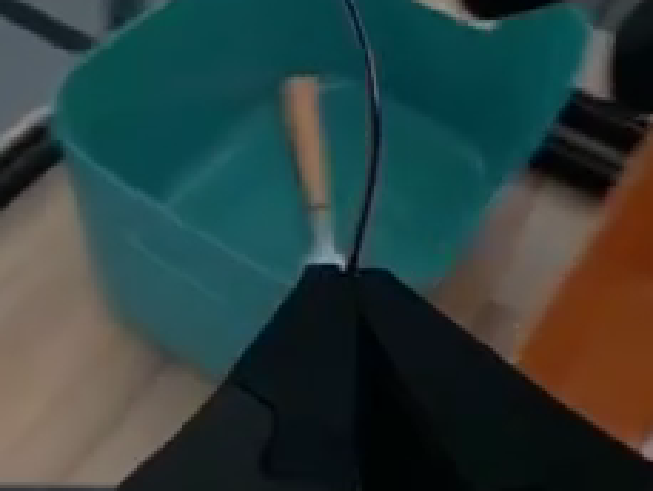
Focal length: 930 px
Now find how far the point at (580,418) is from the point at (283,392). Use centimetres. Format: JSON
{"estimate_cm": 2.3}

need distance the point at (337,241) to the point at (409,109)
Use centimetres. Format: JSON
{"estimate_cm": 12.5}

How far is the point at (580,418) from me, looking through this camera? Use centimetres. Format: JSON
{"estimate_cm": 7.2}

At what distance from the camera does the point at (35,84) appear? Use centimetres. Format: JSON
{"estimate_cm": 180.5}

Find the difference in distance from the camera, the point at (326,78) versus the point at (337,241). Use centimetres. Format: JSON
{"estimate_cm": 7.8}

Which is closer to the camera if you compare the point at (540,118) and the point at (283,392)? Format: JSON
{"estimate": "point at (283,392)"}

